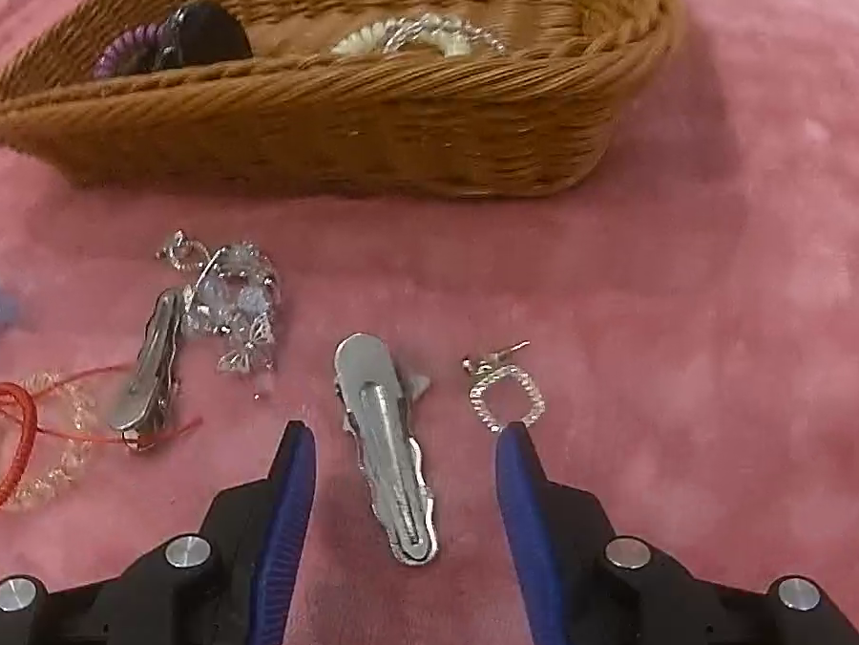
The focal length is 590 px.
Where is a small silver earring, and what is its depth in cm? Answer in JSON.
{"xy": [508, 397], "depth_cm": 13.9}
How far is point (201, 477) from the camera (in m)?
0.14
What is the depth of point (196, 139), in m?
0.18
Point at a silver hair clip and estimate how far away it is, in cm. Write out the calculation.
Pixel: (388, 454)
Edge pixels: (359, 457), (417, 442)
Span in pixels = √((417 − 359)² + (457 − 442)²) = 60 px
Actual span ≈ 1.4 cm
Distance from the camera = focal length × actual span ÷ span in pixels = 590 × 1.4 ÷ 60 = 13.8 cm
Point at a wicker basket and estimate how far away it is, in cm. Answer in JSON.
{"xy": [336, 139], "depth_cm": 16.7}
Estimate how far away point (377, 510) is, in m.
0.12
